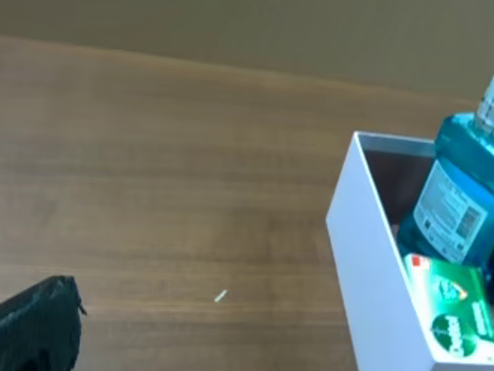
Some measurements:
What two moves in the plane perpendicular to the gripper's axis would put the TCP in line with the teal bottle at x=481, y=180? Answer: right by 11.0 centimeters, then down by 10.0 centimeters
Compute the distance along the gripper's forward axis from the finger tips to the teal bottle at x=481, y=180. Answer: about 20.4 centimeters
